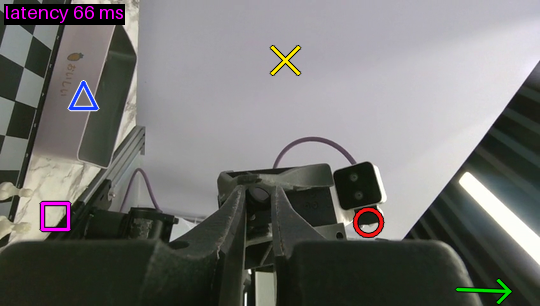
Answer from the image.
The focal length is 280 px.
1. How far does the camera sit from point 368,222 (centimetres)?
27.1 centimeters
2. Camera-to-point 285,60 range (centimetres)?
66.0 centimeters
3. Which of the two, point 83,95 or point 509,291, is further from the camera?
Point 509,291
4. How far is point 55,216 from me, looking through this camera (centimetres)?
39.0 centimeters
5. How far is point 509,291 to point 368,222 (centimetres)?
177.4 centimeters
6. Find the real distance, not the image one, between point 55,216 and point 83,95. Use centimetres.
19.2 centimeters
